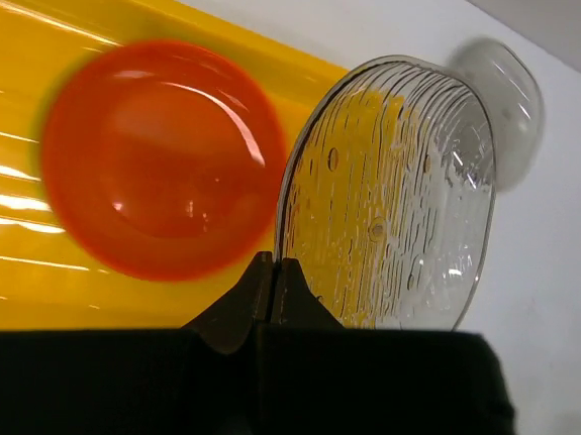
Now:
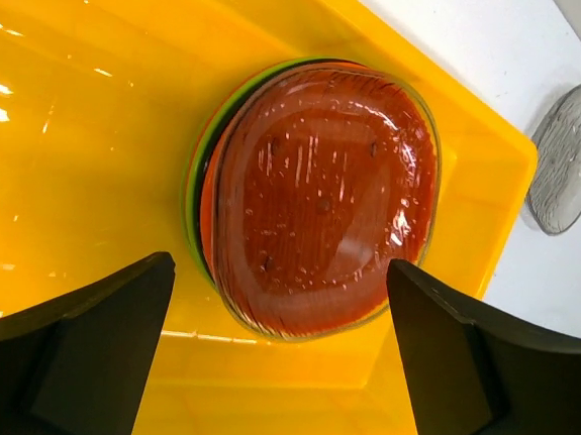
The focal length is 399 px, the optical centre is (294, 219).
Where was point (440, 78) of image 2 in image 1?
[247, 38]
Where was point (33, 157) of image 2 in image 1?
out of view
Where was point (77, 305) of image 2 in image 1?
on the gripper
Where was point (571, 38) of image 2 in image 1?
[453, 3]
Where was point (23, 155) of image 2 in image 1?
out of view
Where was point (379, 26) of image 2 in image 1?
[166, 4]
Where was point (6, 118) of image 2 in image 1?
out of view
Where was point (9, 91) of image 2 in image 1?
out of view
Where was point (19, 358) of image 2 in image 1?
on the gripper
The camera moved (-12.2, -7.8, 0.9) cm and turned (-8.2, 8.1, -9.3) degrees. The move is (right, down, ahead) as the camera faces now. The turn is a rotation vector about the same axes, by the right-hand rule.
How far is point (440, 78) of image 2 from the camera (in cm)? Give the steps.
Same point in image 1: (247, 38)
Lens distortion: small
With the camera's turn undone = (247, 38) rotated by (8.2, -8.1, 9.3) degrees = (221, -52)
Disparity in x = 221 - 440 = -219 px
Pixels from centre = 221 - 294 = -73 px
Depth = (focal length * move right - pixels from centre * move ahead) / disparity = (399 * (-12.2) - (-73) * 0.9) / (-219) = (-4867.8 - (-65.7)) / (-219) = -4802.1 / (-219) = 21.9 cm
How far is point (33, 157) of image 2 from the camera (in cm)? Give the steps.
Same point in image 1: out of view, so can't triangulate
Estimated depth ≈ 18.1 cm
